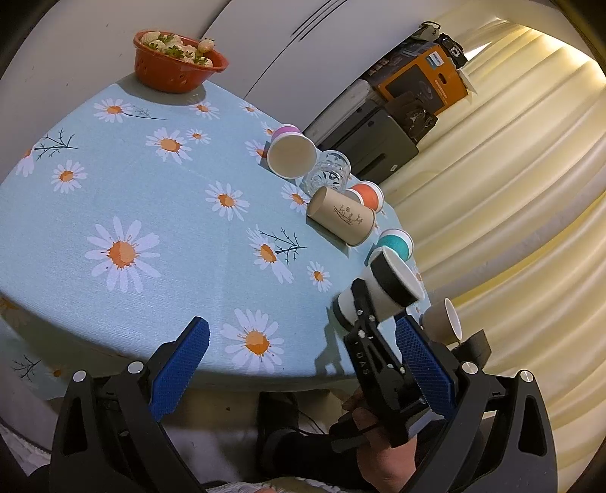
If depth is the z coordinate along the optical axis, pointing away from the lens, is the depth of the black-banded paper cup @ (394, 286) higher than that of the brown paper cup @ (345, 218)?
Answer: no
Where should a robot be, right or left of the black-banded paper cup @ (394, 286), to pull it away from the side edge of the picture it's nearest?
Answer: left
